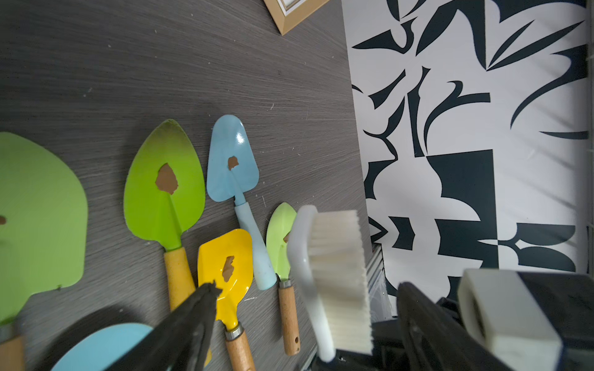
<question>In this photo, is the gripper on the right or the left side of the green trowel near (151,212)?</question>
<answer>right</answer>
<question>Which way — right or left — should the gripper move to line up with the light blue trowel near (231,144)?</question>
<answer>left</answer>
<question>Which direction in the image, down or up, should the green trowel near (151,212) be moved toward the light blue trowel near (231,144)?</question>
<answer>up</answer>
